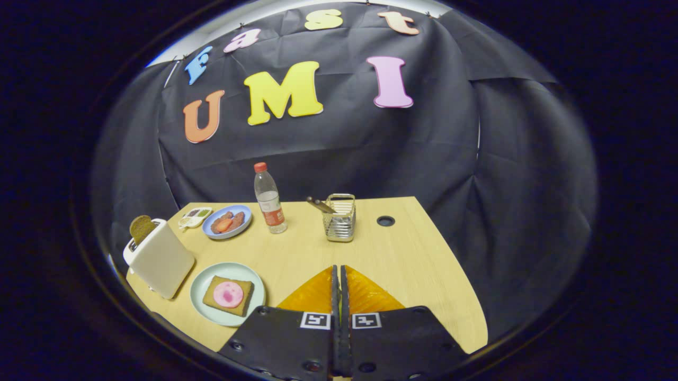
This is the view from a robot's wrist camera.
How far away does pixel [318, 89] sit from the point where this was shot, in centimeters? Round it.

59

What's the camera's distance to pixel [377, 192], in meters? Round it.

0.80

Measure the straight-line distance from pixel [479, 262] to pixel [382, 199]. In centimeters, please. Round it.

64

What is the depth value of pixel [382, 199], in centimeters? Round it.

65

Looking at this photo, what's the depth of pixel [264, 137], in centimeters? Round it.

67

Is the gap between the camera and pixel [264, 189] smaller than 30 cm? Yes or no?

no

